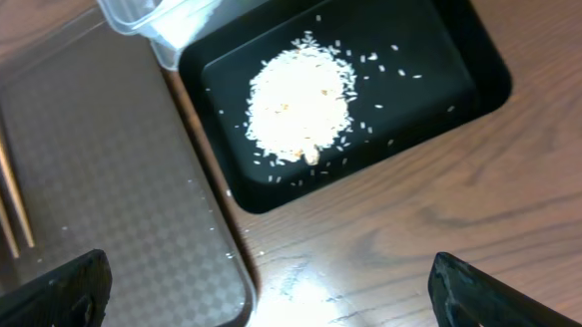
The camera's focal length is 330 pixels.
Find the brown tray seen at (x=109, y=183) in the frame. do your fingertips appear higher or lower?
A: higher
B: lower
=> B
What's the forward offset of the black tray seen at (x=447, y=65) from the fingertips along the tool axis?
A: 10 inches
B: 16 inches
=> A
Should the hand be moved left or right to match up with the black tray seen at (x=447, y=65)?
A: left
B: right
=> B
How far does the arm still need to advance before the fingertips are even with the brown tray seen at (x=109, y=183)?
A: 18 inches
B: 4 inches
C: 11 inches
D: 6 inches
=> C
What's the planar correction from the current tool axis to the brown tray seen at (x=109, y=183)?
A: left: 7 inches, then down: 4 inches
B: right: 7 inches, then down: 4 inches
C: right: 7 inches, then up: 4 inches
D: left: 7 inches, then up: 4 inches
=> A
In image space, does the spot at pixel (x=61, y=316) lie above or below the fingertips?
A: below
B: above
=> A
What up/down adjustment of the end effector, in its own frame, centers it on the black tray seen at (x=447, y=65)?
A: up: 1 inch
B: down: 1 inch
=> A
